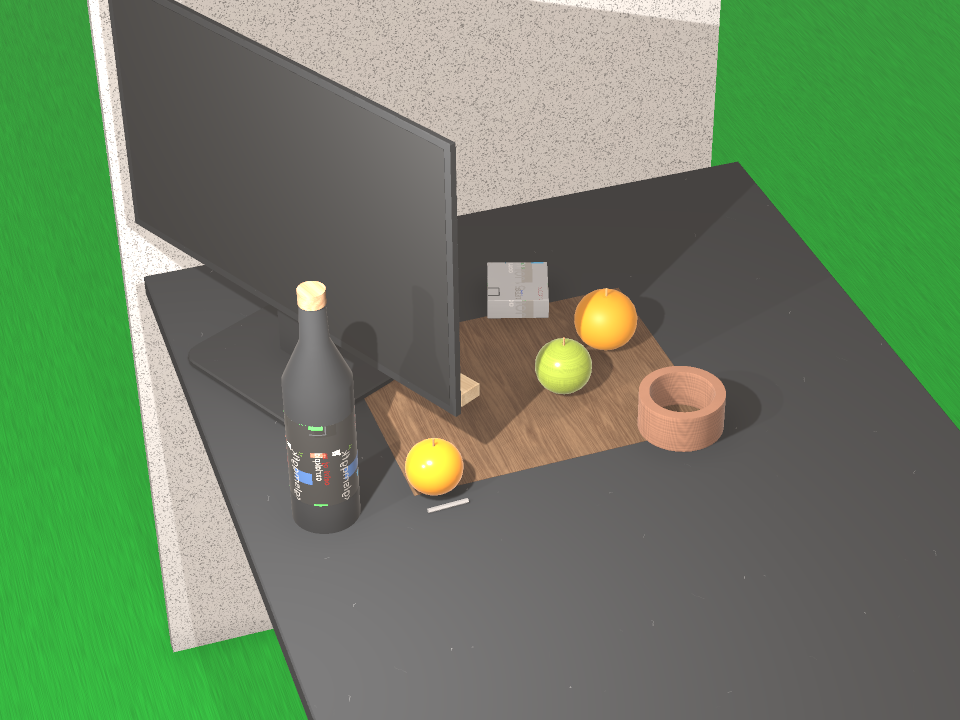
Q: Find the depth of the spot at pixel (x=349, y=421). Use a full sentence.
A: From the lens, the spot at pixel (x=349, y=421) is about 2.37 m away.
Q: Depth of the box at (x=517, y=290) from the viewer? Use a full sentence.
A: The z-distance from the camera to the box at (x=517, y=290) is 2.76 m.
Q: Looking at this photo, what's the depth of the bottle at (x=320, y=423)? Use a full sentence.
A: The bottle at (x=320, y=423) sits 2.34 m from the camera.
Q: Could you estimate how far the monitor at (x=291, y=204) is from the camera? Use a full sentence.
A: The range from the camera to the monitor at (x=291, y=204) is 2.52 m.
Q: Compare the depth of the spot at pixel (x=586, y=627) and the spot at pixel (x=365, y=45); which is closer to the camera? Use a full sentence.
A: Of the two, the spot at pixel (x=586, y=627) and the spot at pixel (x=365, y=45), the one nearest the camera is the spot at pixel (x=586, y=627).
Q: From the camera's point of view, is the spot at pixel (x=479, y=384) more than 2 m away? (yes/no)
A: yes
